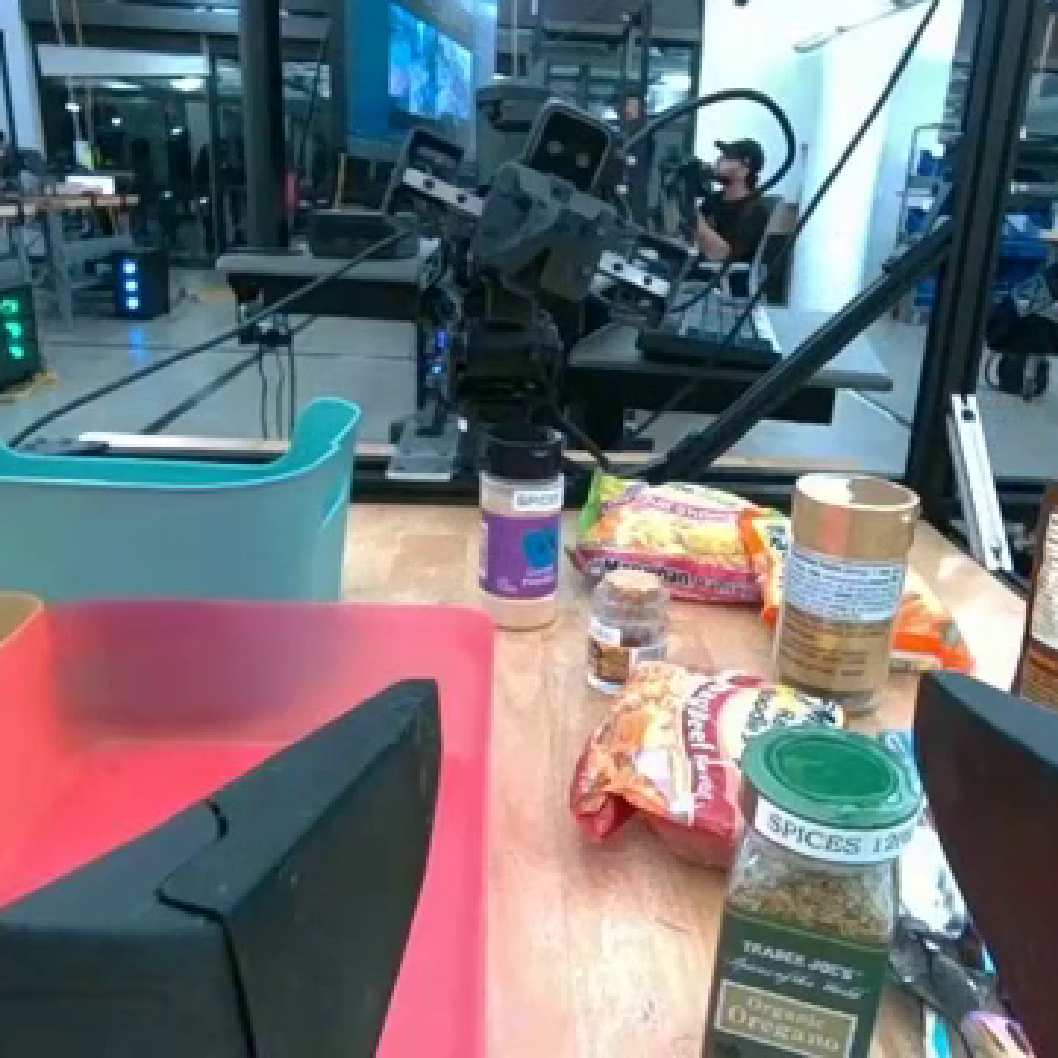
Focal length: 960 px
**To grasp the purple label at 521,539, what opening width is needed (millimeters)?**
approximately 41 mm

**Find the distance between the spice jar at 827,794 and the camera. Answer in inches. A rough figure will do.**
approximately 9 in

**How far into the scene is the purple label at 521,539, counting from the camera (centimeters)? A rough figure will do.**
approximately 53 cm

